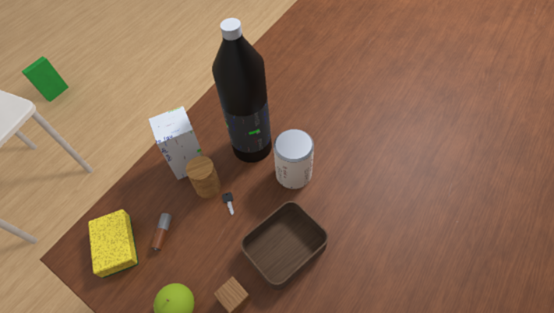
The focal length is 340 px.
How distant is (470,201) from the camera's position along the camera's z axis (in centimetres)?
66.6

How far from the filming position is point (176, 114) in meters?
0.642

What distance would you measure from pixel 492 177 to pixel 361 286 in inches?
13.76

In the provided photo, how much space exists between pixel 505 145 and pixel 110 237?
80.9 cm

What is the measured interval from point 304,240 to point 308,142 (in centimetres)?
18.2

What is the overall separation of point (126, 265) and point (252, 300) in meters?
0.238

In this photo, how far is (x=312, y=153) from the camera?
24.31 inches

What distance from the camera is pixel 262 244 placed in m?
0.630

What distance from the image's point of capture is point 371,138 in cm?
75.5

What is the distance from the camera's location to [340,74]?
0.868 metres

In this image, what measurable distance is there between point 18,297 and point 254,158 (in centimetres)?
124.3

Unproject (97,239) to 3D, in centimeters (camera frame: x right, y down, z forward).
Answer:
(-33.6, 15.5, 61.1)

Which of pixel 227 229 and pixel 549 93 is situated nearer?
pixel 227 229

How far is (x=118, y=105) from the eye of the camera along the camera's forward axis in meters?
1.806

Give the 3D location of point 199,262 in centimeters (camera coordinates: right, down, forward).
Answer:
(-14.5, 19.6, 61.8)

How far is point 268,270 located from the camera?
1.977 feet

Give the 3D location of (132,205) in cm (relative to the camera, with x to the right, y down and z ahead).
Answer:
(-30.1, 10.3, 68.7)

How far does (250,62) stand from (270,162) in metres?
0.257

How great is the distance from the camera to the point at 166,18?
2.216 m
